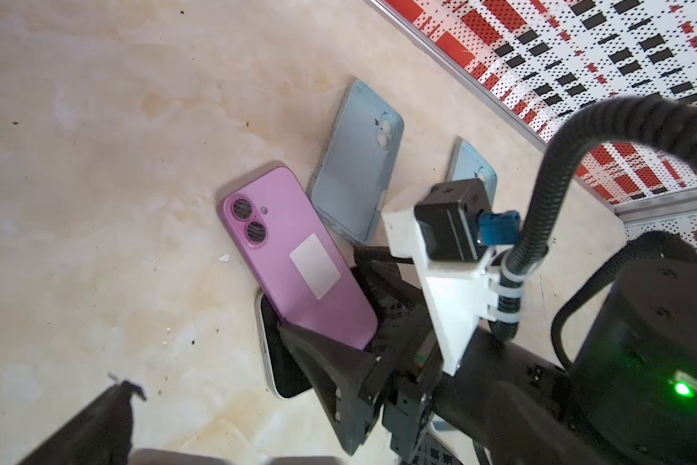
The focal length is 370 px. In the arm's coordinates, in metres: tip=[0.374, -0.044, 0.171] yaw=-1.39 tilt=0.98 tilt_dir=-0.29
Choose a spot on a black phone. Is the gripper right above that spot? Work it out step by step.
Black phone: pixel (285, 376)
Where the gripper would land: (152, 375)
Error right in the picture ≈ 0.087 m
Error up in the picture ≈ -0.005 m
Picture right, in the arm's axes = (cos(yaw), sin(yaw)) = (cos(-1.39), sin(-1.39)) = (0.180, -0.984)
Picture up, in the arm's axes = (-sin(yaw), cos(yaw)) = (0.984, 0.180)
Move = error right * picture right + error up * picture up = 0.087 * (0.180, -0.984) + (-0.005) * (0.984, 0.180) = (0.011, -0.087) m
Target = tip + move = (0.374, -0.044) + (0.011, -0.087) = (0.385, -0.131) m
Length of the move = sqrt(0.011^2 + (-0.087)^2) = 0.088 m
Lined up (within 0.02 m)? 0.088 >= 0.02, so no
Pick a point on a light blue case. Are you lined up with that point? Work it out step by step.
Light blue case: pixel (351, 179)
Where the gripper would land: (152, 375)
Error right in the picture ≈ 0.155 m
Error up in the picture ≈ 0.149 m
Picture right, in the arm's axes = (cos(yaw), sin(yaw)) = (cos(-1.39), sin(-1.39)) = (0.180, -0.984)
Picture up, in the arm's axes = (-sin(yaw), cos(yaw)) = (0.984, 0.180)
Move = error right * picture right + error up * picture up = 0.155 * (0.180, -0.984) + 0.149 * (0.984, 0.180) = (0.175, -0.126) m
Target = tip + move = (0.374, -0.044) + (0.175, -0.126) = (0.549, -0.170) m
Length of the move = sqrt(0.175^2 + (-0.126)^2) = 0.216 m
Lined up (within 0.02 m)? 0.216 >= 0.02, so no
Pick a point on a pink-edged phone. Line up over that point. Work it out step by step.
Pink-edged phone: pixel (274, 225)
Where the gripper would land: (152, 375)
Error right in the picture ≈ 0.071 m
Error up in the picture ≈ 0.093 m
Picture right, in the arm's axes = (cos(yaw), sin(yaw)) = (cos(-1.39), sin(-1.39)) = (0.180, -0.984)
Picture up, in the arm's axes = (-sin(yaw), cos(yaw)) = (0.984, 0.180)
Move = error right * picture right + error up * picture up = 0.071 * (0.180, -0.984) + 0.093 * (0.984, 0.180) = (0.104, -0.053) m
Target = tip + move = (0.374, -0.044) + (0.104, -0.053) = (0.478, -0.097) m
Length of the move = sqrt(0.104^2 + (-0.053)^2) = 0.117 m
Lined up before moving (within 0.02 m)? 0.117 >= 0.02, so no
